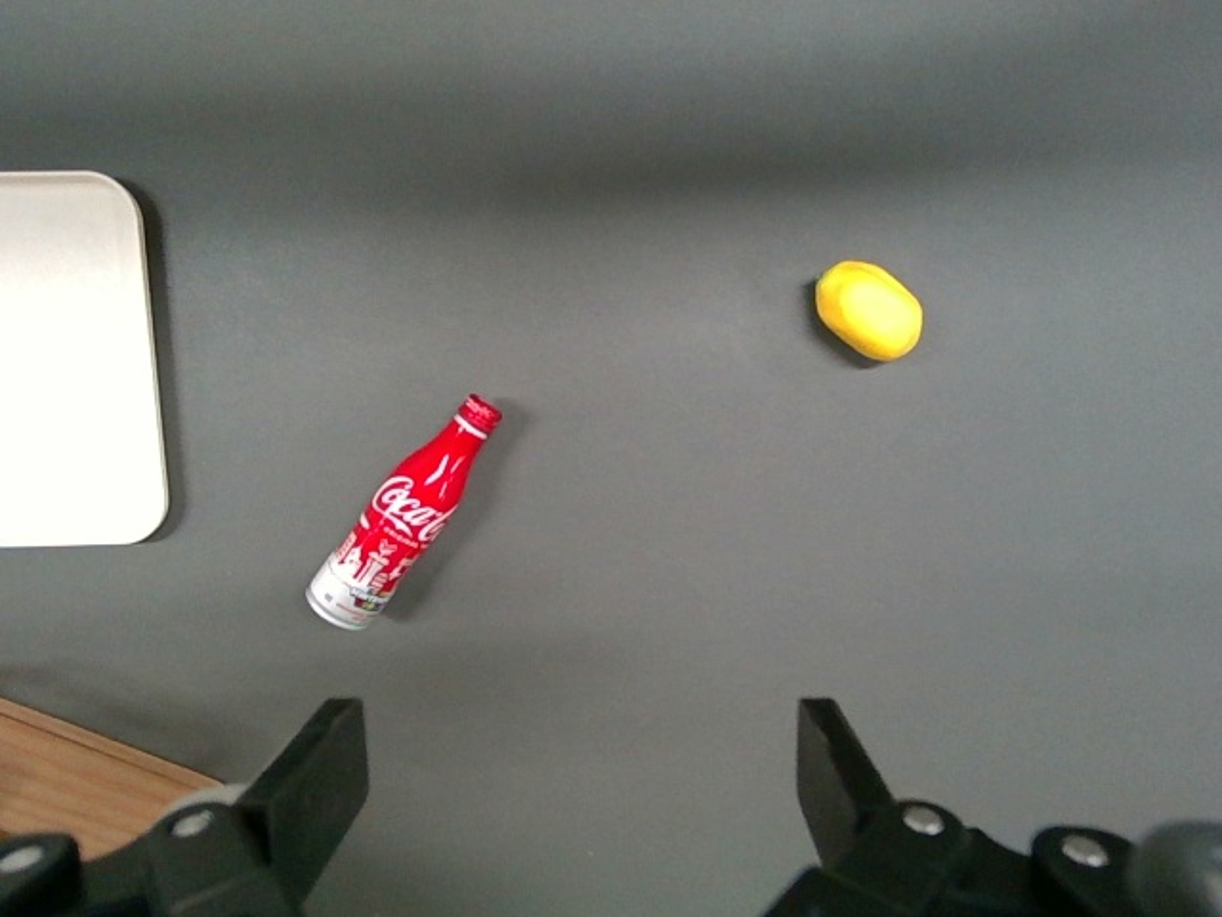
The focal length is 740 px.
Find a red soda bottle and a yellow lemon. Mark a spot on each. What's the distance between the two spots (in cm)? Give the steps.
Red soda bottle: at (405, 509), depth: about 51.7 cm
Yellow lemon: at (869, 312), depth: about 51.1 cm
Offset across the image: about 35.2 cm
Depth offset = 51.7 - 51.1 = 0.6 cm
Straight-line distance = sqrt(offset across the image^2 + depth offset^2) = sqrt(35.2^2 + 0.6^2) = 35.2 cm
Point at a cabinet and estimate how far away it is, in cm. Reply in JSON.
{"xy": [77, 774], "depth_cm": 53.9}
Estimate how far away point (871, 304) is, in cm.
51.0
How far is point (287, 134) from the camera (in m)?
0.528
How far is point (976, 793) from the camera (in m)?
0.604
